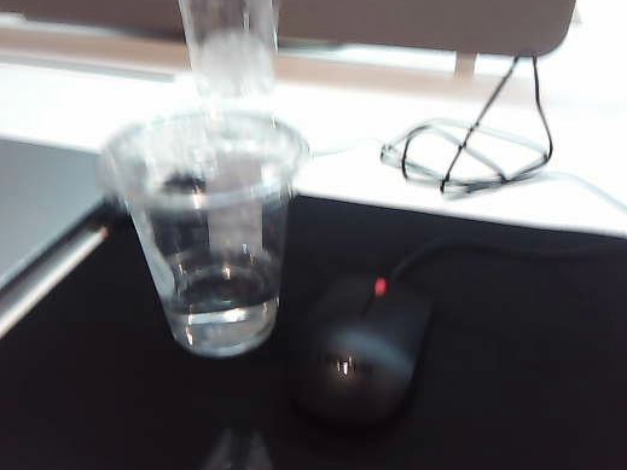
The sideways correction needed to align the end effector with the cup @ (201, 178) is 4 cm to the left.
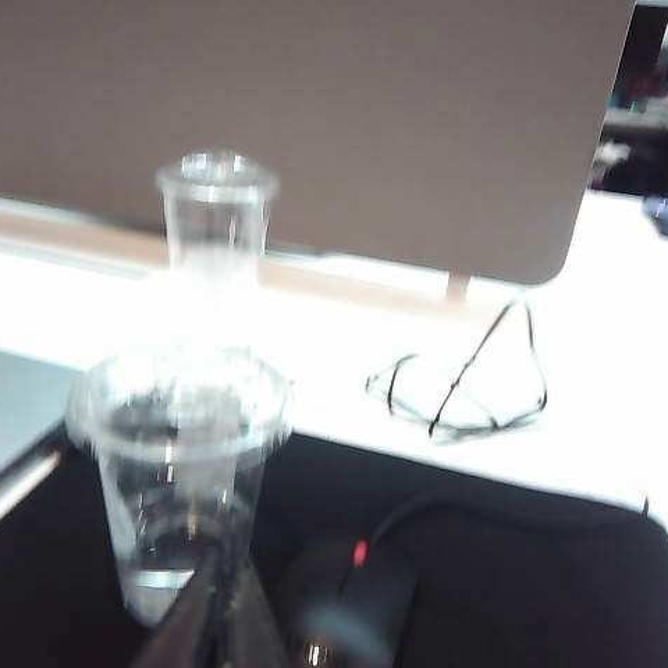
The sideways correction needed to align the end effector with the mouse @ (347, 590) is 3 cm to the right.
